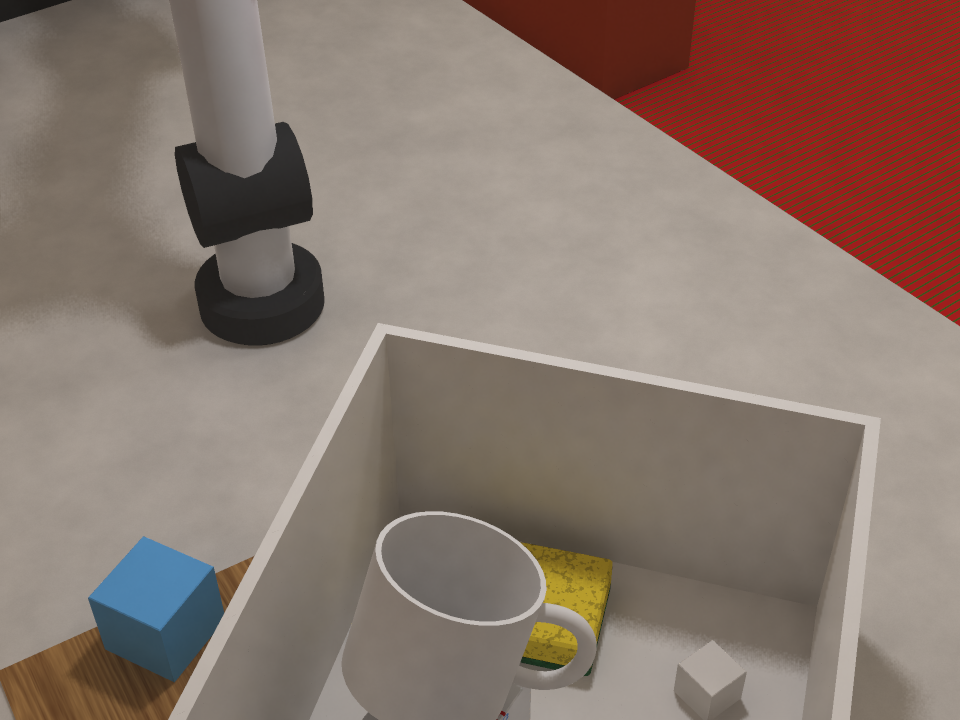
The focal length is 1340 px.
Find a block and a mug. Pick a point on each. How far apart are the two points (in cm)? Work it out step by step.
Block: pixel (157, 608), depth ≈ 80.3 cm
Mug: pixel (441, 650), depth ≈ 65.4 cm
Gap across the image ≈ 17.5 cm
Depth gap = 80.3 - 65.4 = 14.9 cm
Distance = √(gap across the image² + depth gap²) = √(17.5² + 14.9²) = 23.0 cm
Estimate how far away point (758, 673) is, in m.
0.825
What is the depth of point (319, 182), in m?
1.222
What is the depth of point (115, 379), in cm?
103.2
